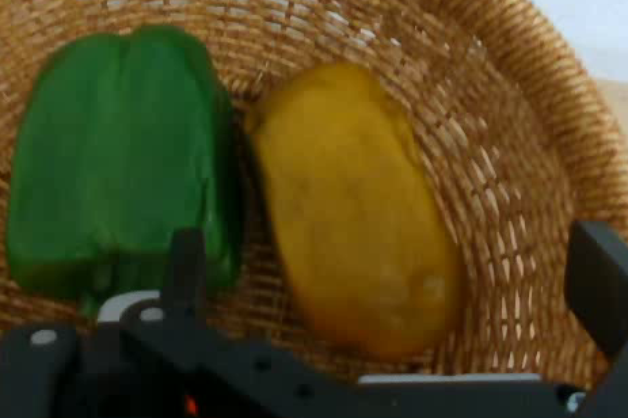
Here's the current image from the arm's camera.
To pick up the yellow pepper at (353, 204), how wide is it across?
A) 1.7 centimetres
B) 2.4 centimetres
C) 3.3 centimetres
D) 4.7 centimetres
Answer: D) 4.7 centimetres
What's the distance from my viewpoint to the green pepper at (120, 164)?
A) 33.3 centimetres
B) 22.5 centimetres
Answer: B) 22.5 centimetres
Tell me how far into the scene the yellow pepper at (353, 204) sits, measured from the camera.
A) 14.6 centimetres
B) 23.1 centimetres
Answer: B) 23.1 centimetres
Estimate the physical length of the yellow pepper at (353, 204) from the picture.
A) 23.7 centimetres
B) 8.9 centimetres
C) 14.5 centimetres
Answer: B) 8.9 centimetres
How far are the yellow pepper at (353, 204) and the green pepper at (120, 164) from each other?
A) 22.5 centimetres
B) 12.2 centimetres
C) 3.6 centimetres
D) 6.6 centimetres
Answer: D) 6.6 centimetres
